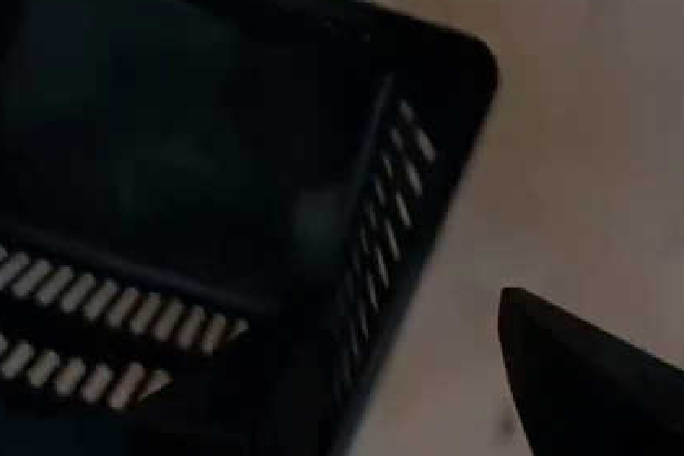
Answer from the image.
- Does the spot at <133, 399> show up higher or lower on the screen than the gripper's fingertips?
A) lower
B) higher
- A) lower
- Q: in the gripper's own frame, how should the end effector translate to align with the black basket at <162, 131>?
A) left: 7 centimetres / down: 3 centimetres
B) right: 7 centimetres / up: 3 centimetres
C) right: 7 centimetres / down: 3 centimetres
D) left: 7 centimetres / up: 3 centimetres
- D) left: 7 centimetres / up: 3 centimetres
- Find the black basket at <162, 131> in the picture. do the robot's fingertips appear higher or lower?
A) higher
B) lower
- B) lower
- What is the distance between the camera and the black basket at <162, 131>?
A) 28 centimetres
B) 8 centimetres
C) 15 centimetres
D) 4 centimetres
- C) 15 centimetres
